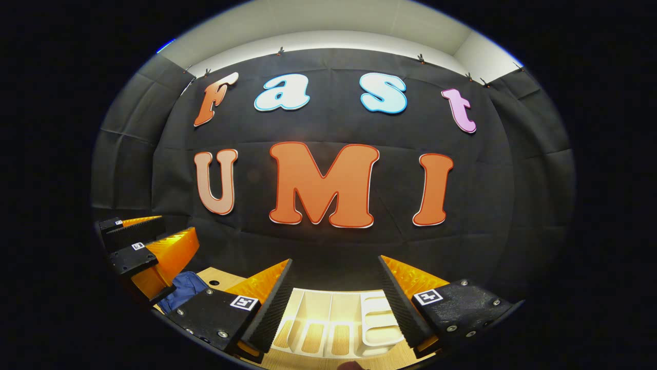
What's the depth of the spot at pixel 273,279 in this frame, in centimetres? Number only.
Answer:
10.0
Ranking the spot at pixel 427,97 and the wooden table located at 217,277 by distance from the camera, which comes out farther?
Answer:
wooden table located at 217,277
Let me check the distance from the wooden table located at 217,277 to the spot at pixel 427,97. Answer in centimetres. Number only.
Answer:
130.8
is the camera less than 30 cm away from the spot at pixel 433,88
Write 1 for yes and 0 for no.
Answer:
0
